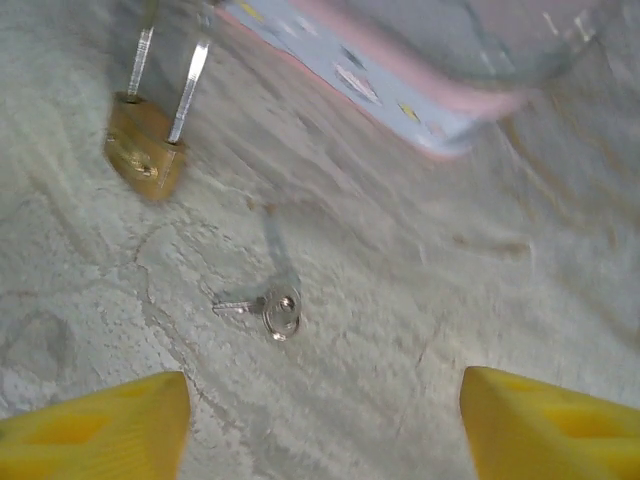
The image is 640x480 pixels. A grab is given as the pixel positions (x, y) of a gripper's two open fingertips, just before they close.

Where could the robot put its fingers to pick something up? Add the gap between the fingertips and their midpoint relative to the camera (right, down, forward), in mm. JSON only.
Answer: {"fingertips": [[97, 97], [225, 202]], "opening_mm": 66, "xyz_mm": [-60, -34, 144]}

